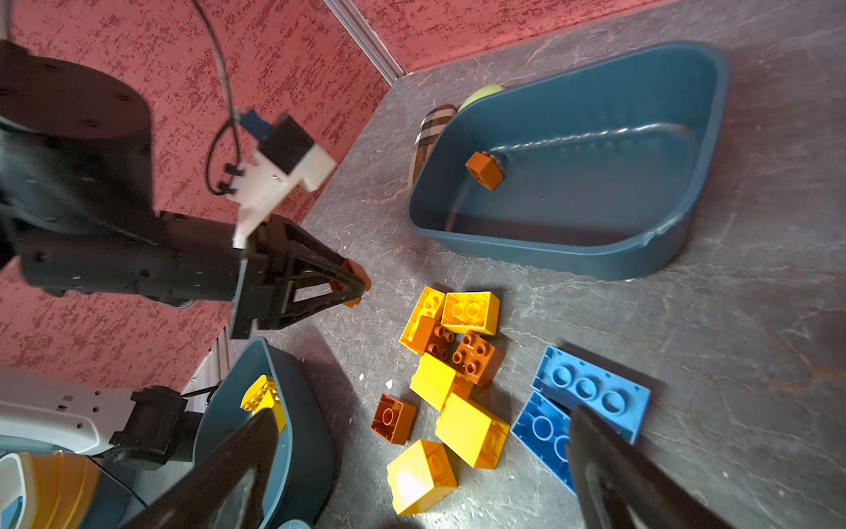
- jaw tip to the blue lego at (571, 381) distance (centimeters): 15.6
- sideways offset of the yellow brick at (471, 430) from fingertips (centimeters): right: 4.0
- axial distance tip to the yellow brick at (471, 430) (centimeters): 7.4
